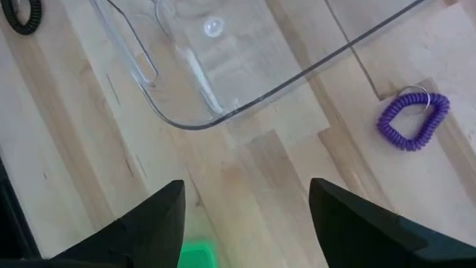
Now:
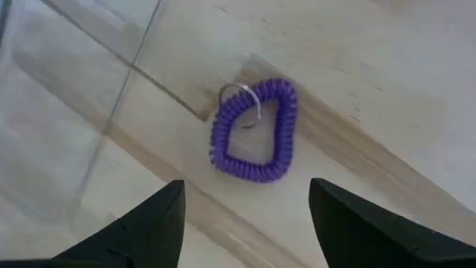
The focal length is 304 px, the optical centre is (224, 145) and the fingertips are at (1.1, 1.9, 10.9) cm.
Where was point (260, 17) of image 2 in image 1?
[445, 61]
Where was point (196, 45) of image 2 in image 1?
[400, 56]
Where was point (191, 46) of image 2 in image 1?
[396, 55]
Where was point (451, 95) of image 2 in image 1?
out of view
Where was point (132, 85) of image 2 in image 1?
[343, 57]
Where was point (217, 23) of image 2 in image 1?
[419, 53]
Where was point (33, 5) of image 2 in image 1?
out of view
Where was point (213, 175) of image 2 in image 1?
[368, 134]
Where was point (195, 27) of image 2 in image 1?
[405, 46]
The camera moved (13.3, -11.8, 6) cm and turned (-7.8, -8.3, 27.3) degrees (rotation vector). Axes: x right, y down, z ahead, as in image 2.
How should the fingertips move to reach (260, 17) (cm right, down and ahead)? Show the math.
In image 1: (445, 61)
Lens distortion: small
Without the rotation = (445, 61) rotated by (7.8, 8.3, -27.3) degrees = (450, -123)
Shift in x = 450 - 260 = 190 px
Pixels from centre = 450 - 224 = 226 px
Depth = (focal length × move right - pixels from centre × move ahead) / shift = (304 × 13.3 - 226 × 6) / 190 = (4043.2 - 1356) / 190 = 2687.2 / 190 = 14.1 cm
Right of the camera = (x - centre x) × depth / focal length = (260 - 224) × 14.1 / 304 = 1.7 cm
Down from the camera = (y - centre y) × depth / focal length = (17 - 145) × 14.1 / 304 = -5.9 cm
Offset = (right, down, depth) - fingertips = (1.7, -5.9, 14.1) - (1.1, 1.9, 10.9) = (0.6, -7.8, 3.2) cm
Between the fingers? no
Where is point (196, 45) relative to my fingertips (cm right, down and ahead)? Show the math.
In image 1: (400, 56)
Lens distortion: small
Without the rotation = (400, 56) rotated by (7.8, 8.3, -27.3) degrees = (395, -97)
Shift in x = 395 - 196 = 199 px
Pixels from centre = 395 - 224 = 171 px
Depth = (focal length × move right - pixels from centre × move ahead) / shift = (304 × 13.3 - 171 × 6) / 199 = (4043.2 - 1026) / 199 = 3017.2 / 199 = 15.2 cm
Right of the camera = (x - centre x) × depth / focal length = (196 - 224) × 15.2 / 304 = -1.4 cm
Down from the camera = (y - centre y) × depth / focal length = (45 - 145) × 15.2 / 304 = -5.0 cm
Offset = (right, down, depth) - fingertips = (-1.4, -5.0, 15.2) - (1.1, 1.9, 10.9) = (-2.5, -6.9, 4.3) cm
Between the fingers? no
